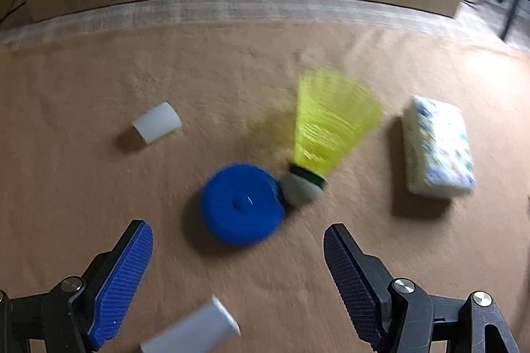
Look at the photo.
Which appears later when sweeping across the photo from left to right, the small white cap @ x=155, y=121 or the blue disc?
the blue disc
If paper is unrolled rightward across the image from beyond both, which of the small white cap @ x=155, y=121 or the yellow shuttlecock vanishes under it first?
the small white cap
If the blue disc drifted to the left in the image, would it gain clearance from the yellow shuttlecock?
yes
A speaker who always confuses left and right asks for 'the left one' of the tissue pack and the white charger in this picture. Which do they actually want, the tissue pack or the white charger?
the tissue pack
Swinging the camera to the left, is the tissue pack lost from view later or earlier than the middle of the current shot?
earlier
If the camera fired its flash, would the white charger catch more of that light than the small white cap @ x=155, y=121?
yes
